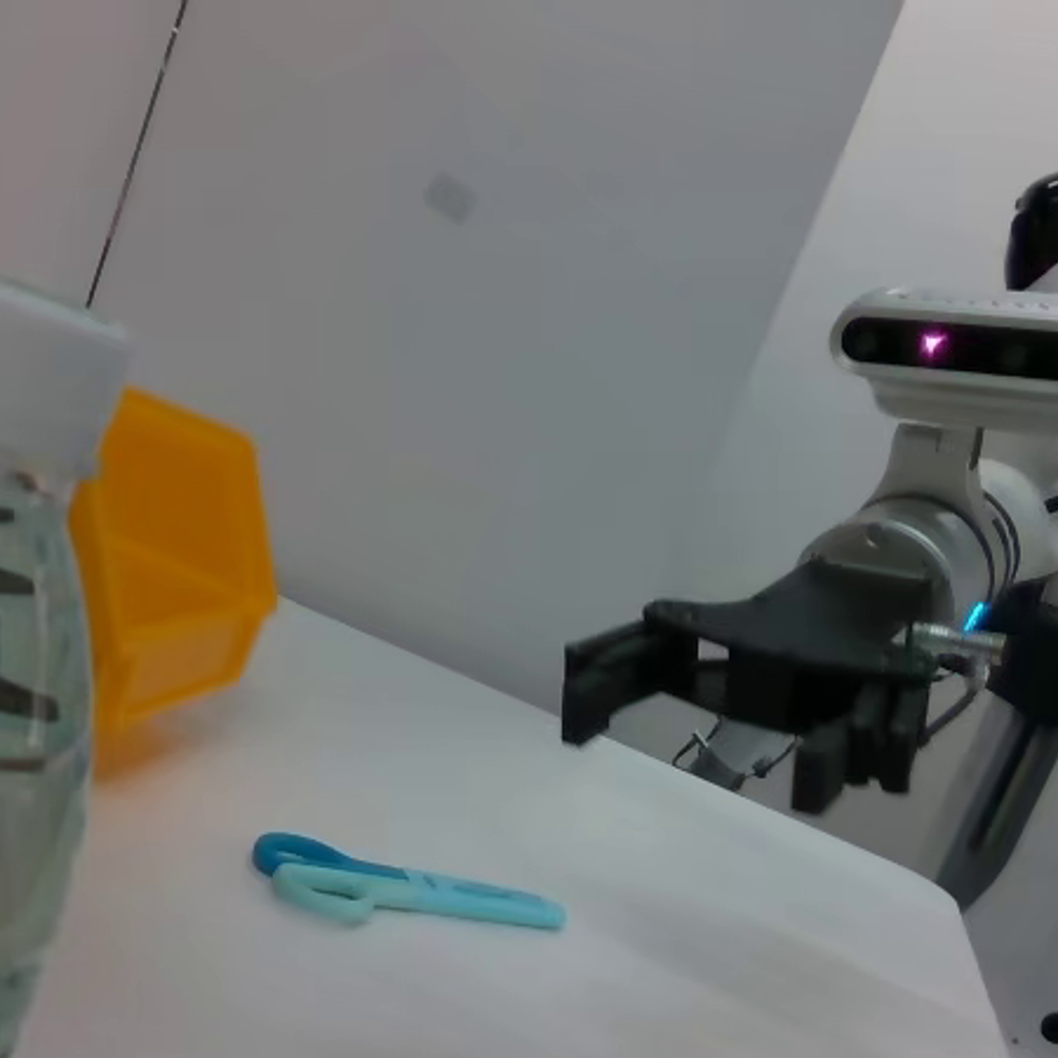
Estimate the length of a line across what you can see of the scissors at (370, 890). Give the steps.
Actual size ≈ 10.0 cm
Endpoints: (252, 861), (519, 928)
Size in pixels = √((519 − 252)² + (928 − 861)²) = 275 px
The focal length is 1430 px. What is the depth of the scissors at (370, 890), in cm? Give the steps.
Depth = focal length × actual size ÷ size in pixels = 1430 × 10.0 ÷ 275 = 52.0 cm
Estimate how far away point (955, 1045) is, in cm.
55.2
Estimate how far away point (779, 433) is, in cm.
229.1
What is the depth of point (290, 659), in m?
0.74
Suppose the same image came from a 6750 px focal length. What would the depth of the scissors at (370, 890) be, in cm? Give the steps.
Depth = focal length × actual size ÷ size in pixels = 6750 × 10.0 ÷ 275 = 245.5 cm
